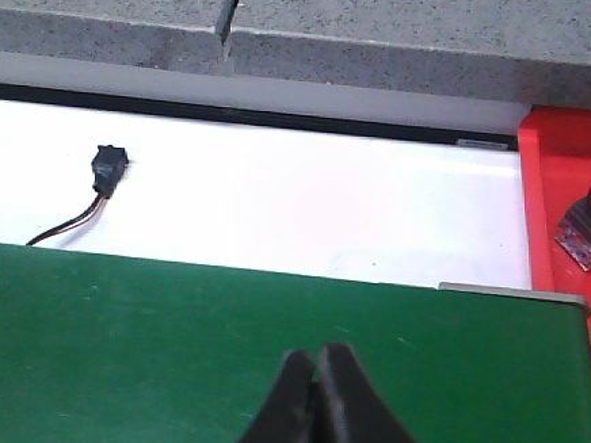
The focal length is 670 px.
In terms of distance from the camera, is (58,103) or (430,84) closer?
(430,84)

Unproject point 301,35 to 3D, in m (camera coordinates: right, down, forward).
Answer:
(0.004, -0.123, 0.442)

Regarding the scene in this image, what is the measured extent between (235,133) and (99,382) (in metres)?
0.249

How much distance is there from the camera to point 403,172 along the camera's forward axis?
0.494 meters

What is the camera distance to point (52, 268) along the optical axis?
14.19 inches

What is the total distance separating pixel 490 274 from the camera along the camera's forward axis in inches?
17.32

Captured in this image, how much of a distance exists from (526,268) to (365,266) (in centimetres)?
10.7

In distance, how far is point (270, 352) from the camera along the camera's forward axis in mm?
331

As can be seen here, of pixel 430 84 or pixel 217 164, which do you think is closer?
pixel 430 84

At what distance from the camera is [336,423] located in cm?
8.6

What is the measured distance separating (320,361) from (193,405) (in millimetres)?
225

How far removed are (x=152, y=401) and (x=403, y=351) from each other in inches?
4.85

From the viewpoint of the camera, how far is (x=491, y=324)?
13.35 inches

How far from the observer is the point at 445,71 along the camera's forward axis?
1.456ft

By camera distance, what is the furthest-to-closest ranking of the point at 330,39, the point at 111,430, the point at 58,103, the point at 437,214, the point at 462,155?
the point at 58,103 → the point at 462,155 → the point at 437,214 → the point at 330,39 → the point at 111,430

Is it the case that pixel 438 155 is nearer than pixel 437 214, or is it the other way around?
pixel 437 214

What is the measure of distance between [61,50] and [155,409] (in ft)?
0.936

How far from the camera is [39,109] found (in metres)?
0.537

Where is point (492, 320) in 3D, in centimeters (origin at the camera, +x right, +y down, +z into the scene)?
(10.1, 5.1, 34.1)

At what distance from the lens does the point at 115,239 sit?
45.9 cm

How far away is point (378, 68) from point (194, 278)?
0.197 meters

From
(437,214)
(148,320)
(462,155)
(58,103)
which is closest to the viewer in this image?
(148,320)

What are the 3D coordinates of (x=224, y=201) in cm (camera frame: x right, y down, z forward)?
(-5.1, -1.5, 47.9)
